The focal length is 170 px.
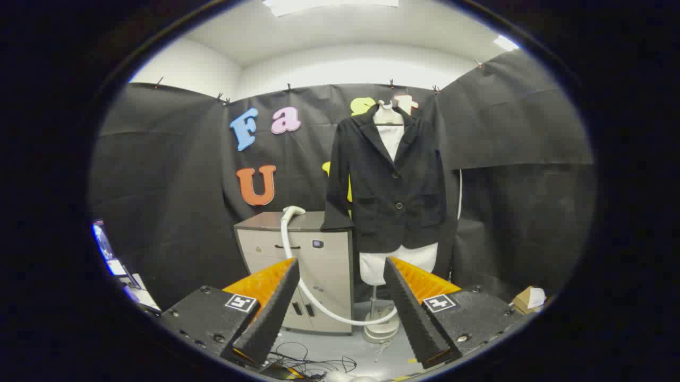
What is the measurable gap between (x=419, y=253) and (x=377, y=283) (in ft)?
0.683

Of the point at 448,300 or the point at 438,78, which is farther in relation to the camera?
the point at 438,78

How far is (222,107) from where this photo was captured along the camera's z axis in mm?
849

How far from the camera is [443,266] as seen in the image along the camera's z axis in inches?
40.95

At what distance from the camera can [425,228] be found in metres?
0.583

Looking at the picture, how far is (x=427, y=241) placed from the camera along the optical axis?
0.574 metres

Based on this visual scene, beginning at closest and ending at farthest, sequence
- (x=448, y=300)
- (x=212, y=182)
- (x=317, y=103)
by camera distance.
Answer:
(x=448, y=300) < (x=212, y=182) < (x=317, y=103)

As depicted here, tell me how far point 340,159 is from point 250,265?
675 millimetres

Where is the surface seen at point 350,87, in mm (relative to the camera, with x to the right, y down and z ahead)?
(44, -870, 994)

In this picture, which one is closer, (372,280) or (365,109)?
(372,280)

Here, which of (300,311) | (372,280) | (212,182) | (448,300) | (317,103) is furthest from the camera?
(317,103)

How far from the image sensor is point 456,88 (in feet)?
2.506

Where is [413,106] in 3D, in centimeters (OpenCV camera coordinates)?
(52.5, -76.1, 106.4)

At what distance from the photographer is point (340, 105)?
101.4 cm

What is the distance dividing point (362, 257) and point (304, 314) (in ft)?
1.951

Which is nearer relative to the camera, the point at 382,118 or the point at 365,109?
the point at 382,118

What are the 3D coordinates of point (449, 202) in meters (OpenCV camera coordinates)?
(0.736, 0.078, 1.044)

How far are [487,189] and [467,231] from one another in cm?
37.7

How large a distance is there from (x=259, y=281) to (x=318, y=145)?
3.425ft

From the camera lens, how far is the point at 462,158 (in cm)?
88.3

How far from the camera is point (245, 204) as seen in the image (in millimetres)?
1036

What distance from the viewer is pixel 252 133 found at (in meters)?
0.970

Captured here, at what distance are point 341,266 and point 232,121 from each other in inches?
50.18
